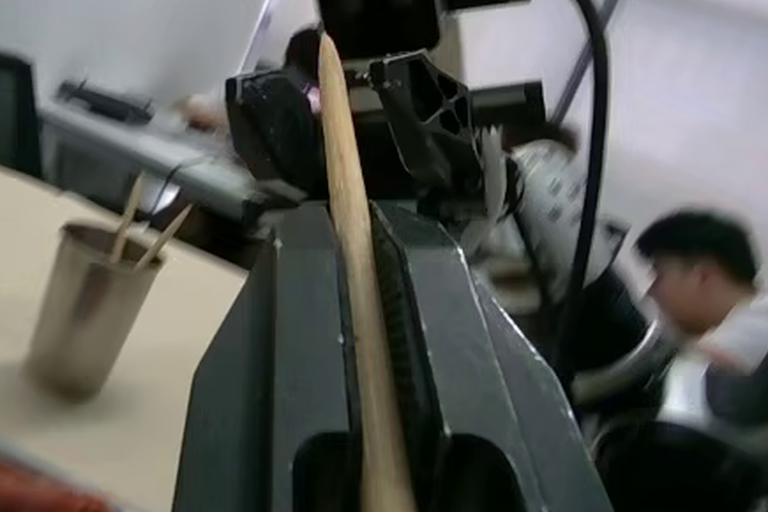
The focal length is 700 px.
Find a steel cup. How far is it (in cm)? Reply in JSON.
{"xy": [85, 306], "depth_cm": 39.5}
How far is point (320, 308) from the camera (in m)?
0.068
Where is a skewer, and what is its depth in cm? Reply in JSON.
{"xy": [348, 214], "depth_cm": 9.5}
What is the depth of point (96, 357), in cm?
40.2
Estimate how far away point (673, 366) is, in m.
0.343
